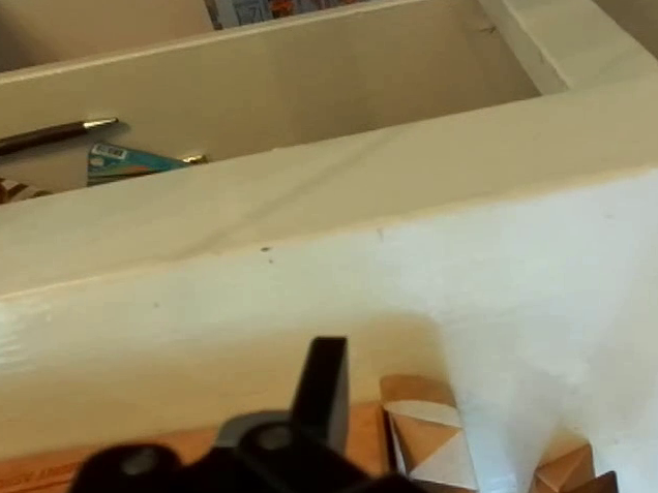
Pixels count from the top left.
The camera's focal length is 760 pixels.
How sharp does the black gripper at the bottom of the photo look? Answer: Blurry and out of focus
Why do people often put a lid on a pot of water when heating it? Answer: The lid keeps heat in, so the water boils sooner.
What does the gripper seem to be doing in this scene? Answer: It seems to be handling or sorting small objects around a white tray or drawer.
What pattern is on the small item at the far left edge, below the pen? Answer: Brown and pale stripes
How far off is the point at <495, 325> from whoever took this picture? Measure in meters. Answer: 0.251 meters.
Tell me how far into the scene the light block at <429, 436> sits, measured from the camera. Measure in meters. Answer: 0.252 meters.
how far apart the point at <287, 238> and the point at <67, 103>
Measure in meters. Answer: 0.440 meters.
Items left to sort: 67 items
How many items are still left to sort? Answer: 67 items
